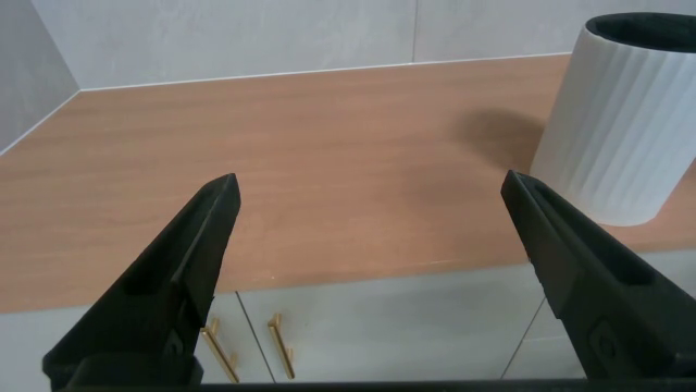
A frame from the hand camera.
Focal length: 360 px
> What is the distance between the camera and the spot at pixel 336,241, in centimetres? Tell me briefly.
The depth of the spot at pixel 336,241 is 41.4 centimetres.
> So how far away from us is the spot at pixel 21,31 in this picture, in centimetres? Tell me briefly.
The spot at pixel 21,31 appears at a camera distance of 65.5 centimetres.
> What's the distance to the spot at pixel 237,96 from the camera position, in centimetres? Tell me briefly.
Measured from the camera, the spot at pixel 237,96 is 73.2 centimetres away.
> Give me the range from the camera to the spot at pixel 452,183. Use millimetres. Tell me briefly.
Measured from the camera, the spot at pixel 452,183 is 489 millimetres away.
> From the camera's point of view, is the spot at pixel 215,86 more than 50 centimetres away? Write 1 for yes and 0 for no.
1
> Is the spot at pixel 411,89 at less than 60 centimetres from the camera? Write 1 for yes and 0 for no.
0
